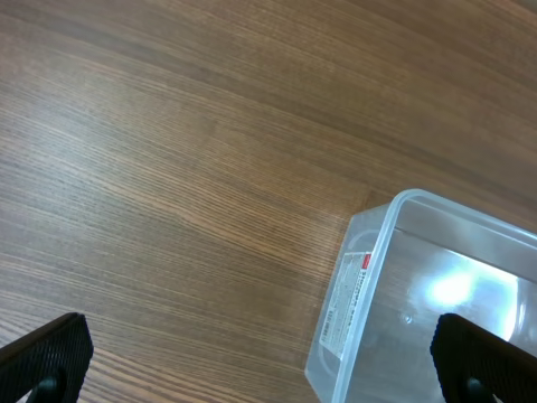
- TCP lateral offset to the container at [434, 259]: Right by 17.3 cm.
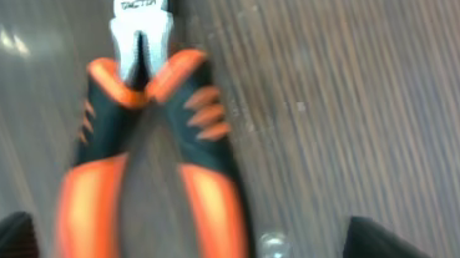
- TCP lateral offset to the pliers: Left by 1.0 cm.
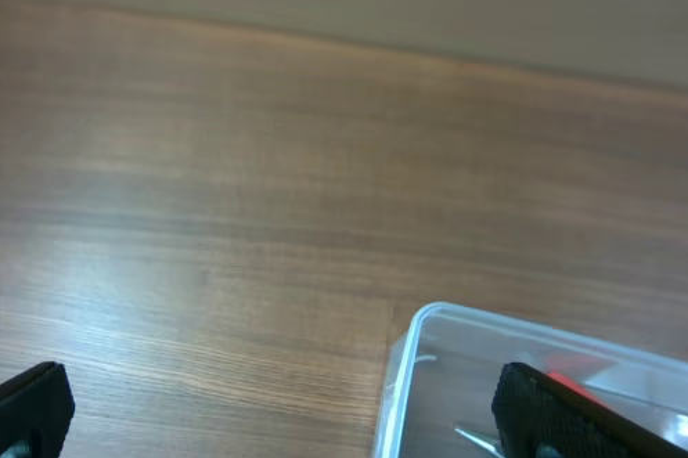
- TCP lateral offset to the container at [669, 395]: Right by 31.5 cm.
